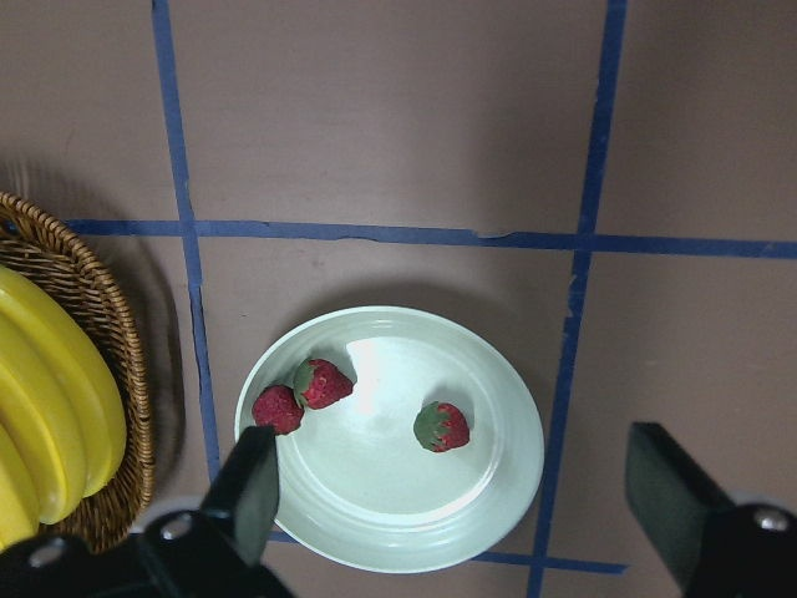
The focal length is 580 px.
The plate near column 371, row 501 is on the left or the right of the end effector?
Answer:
With the gripper as reference, the plate near column 371, row 501 sits to the left.
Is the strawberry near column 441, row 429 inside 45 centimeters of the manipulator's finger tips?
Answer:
Yes.
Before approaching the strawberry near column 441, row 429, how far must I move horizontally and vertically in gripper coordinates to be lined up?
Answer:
In gripper coordinates, pointing the fingers straight at the strawberry near column 441, row 429 calls for a shift of 0.2 inches to the right and 3.1 inches down.
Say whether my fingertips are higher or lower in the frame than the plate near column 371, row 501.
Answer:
The fingertips are higher in the frame.
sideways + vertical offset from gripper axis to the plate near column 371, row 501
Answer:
The in-plane displacement from the gripper axis to the plate near column 371, row 501 amounts to 1.7 inches to the left and 6.0 inches down.
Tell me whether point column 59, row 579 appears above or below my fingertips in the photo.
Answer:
Point column 59, row 579 appears below the fingertips in the photo.
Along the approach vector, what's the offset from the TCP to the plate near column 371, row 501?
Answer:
In the pointing direction, the distance still to close between the jaws and the plate near column 371, row 501 is 8.6 inches.
